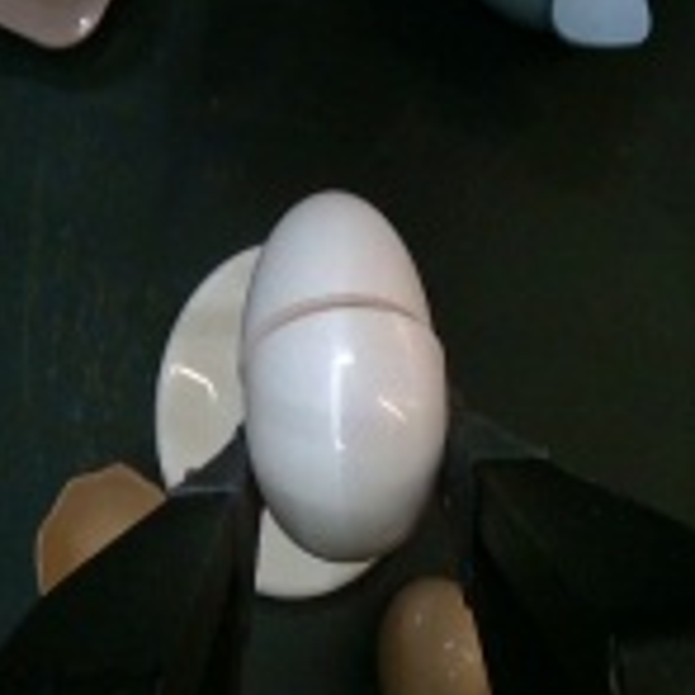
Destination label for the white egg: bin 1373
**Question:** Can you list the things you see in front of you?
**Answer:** A white egg-shaped object, a cream rounded piece, two brown shell-like pieces, and partly visible pink and pale blue objects, along with my dark gripper fingers.

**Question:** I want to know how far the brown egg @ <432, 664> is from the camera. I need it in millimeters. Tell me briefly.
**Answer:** Close to 244 millimeters.

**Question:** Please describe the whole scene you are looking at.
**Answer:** A glossy white egg-shaped object with a seam across it sits between my two dark gripper fingers, above a dark surface. Behind it is a shiny cream rounded piece, with brown shell-like pieces to the lower left and at the bottom. Parts of a pink object and a pale blue object show at the top corners.

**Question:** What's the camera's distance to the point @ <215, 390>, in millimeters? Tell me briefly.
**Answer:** About 270 millimeters from the camera.

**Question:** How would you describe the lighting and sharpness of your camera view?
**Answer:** Dim and a bit blurry

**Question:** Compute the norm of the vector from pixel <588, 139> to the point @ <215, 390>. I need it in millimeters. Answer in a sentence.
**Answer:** The distance is about 179 millimeters.

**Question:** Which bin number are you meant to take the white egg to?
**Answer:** Bin 1373

